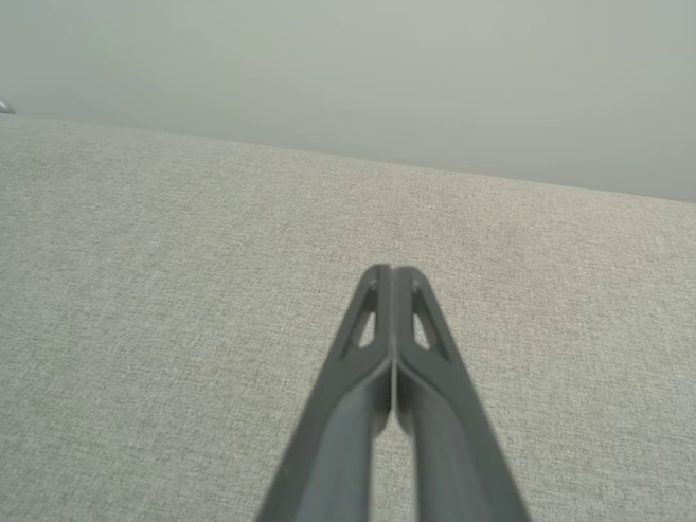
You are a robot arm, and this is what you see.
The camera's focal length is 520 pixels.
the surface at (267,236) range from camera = 0.347 m.
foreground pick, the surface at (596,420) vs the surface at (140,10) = The surface at (596,420).
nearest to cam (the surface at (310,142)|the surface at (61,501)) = The surface at (61,501).
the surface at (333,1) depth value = 0.580 m.
